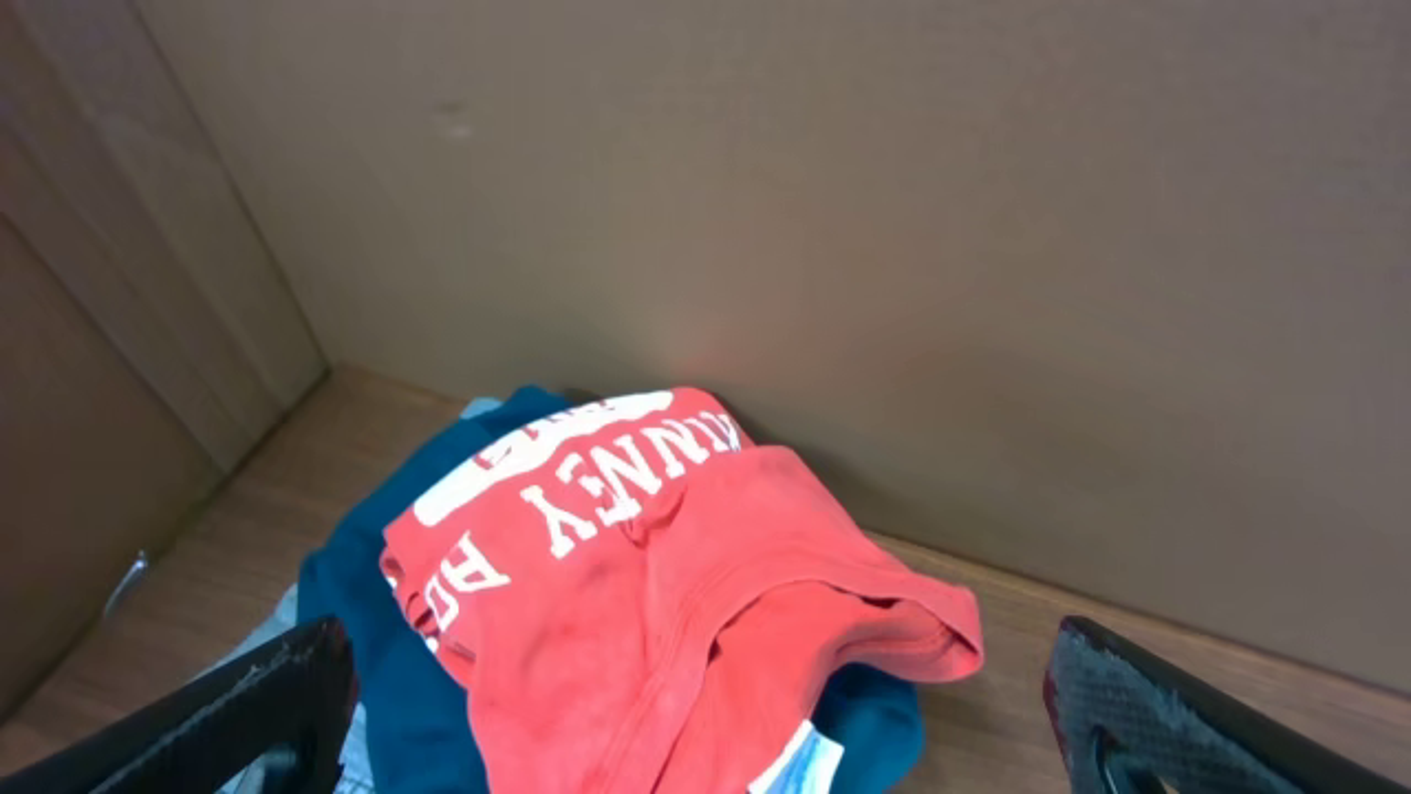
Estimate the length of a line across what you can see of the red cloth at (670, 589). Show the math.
Real span ≈ 17.5 cm
Edges: (470, 693), (836, 504)
Span in pixels = √((836 - 470)² + (693 - 504)²) = 412 px
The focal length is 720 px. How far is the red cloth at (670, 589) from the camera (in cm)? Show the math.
Distance from the camera = focal length · real span / span in pixels = 720 · 17.5 / 412 = 30.6 cm
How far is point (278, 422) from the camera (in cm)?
53.4
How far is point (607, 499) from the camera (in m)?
0.327
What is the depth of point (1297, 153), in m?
0.227
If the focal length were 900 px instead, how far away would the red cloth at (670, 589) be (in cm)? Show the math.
Distance from the camera = focal length · real span / span in pixels = 900 · 17.5 / 412 = 38.2 cm
